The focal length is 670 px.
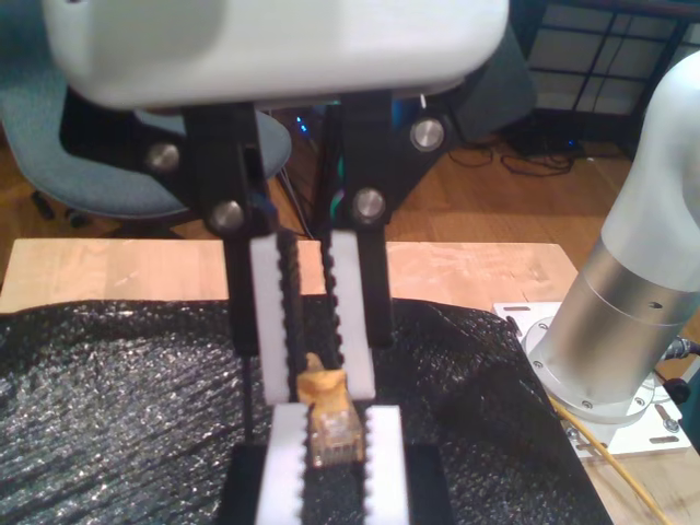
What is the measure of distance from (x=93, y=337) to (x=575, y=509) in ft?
1.365

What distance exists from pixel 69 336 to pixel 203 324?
9.2 centimetres

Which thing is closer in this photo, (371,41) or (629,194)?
(371,41)

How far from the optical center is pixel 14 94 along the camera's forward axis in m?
1.329

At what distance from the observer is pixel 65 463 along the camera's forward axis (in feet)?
0.373

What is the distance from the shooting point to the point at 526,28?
7.791ft

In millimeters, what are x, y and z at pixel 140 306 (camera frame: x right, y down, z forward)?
(-157, 29, 500)

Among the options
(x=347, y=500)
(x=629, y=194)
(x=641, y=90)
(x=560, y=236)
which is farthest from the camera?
(x=641, y=90)

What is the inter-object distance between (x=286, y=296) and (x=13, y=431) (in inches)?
13.39

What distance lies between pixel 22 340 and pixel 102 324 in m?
0.052

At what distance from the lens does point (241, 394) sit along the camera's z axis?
0.461m

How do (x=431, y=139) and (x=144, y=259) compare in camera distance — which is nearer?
(x=431, y=139)

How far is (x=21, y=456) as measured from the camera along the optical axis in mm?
401

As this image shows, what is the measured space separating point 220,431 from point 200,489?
1.63 inches

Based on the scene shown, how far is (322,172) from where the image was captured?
1794 millimetres

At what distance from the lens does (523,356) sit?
1.817 ft

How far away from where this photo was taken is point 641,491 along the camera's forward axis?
50.9cm

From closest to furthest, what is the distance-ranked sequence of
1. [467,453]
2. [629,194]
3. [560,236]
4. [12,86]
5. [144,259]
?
[467,453], [629,194], [144,259], [12,86], [560,236]

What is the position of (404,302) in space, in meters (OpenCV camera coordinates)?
(0.045, 0.029, 0.564)

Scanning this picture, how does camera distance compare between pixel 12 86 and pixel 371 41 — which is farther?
pixel 12 86

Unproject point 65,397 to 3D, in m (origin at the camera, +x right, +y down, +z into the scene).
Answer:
(-0.184, 0.084, 0.433)

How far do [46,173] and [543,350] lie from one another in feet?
3.018

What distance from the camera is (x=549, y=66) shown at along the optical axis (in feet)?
8.329
